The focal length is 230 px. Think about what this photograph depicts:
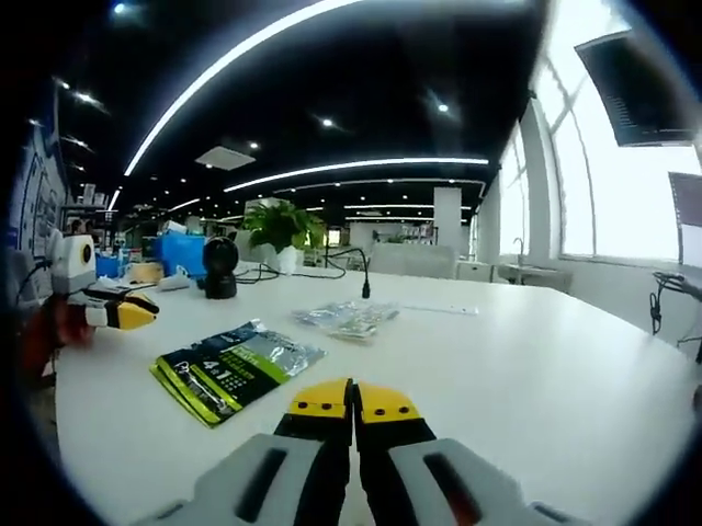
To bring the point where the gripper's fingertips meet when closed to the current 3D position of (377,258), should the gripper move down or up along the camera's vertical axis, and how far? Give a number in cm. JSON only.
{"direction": "up", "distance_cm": 12.1}

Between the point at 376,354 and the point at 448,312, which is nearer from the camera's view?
the point at 376,354

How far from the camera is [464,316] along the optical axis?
1.380 feet

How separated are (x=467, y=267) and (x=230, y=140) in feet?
13.973

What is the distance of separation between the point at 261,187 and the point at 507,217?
5.592 meters

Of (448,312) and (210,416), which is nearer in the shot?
(210,416)

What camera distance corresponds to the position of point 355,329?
0.316m

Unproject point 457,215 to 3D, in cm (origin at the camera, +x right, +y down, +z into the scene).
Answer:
(219.2, -127.2, 497.0)

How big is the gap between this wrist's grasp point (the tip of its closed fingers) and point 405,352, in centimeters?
15.4

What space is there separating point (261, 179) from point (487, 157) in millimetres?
4747

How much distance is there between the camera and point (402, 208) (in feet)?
17.213

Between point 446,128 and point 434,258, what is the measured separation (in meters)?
2.859

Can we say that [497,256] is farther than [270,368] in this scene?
Yes

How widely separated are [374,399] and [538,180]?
8.676 feet

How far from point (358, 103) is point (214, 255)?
2.999 meters

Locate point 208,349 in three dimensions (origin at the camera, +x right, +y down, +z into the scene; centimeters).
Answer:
(-16.3, 8.3, 19.5)

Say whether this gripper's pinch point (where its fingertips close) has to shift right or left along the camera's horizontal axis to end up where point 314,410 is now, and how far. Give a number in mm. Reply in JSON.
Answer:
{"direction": "left", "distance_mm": 30}

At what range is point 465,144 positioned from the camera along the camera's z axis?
318.4cm

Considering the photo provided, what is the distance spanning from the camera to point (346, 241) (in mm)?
5111

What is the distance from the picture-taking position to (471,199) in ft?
16.911

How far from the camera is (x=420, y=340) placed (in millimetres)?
307

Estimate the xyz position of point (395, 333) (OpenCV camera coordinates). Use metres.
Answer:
(0.047, 0.093, 0.331)

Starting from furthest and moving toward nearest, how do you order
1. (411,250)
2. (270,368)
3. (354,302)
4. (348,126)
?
1. (348,126)
2. (411,250)
3. (354,302)
4. (270,368)

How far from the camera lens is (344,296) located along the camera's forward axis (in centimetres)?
57.1

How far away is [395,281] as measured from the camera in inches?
33.30

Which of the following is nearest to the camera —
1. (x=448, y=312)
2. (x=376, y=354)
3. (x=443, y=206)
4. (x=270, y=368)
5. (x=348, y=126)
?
(x=270, y=368)

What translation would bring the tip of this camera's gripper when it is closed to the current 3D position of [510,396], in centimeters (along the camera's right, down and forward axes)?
(12.3, 6.0, 3.0)
